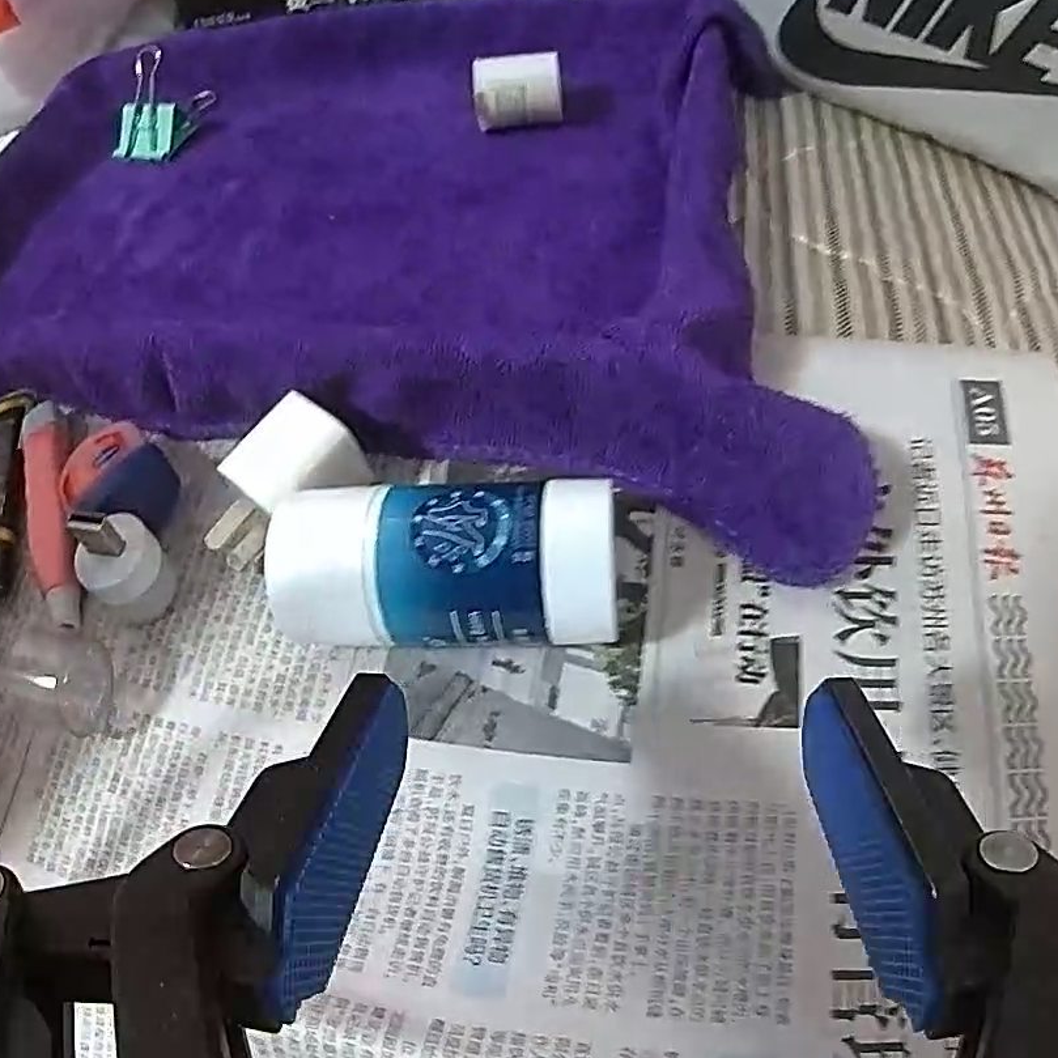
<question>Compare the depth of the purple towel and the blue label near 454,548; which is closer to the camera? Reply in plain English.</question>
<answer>The blue label, I think.</answer>
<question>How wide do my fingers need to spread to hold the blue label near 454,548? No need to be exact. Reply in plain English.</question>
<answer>Somewhere near 33 mm.</answer>
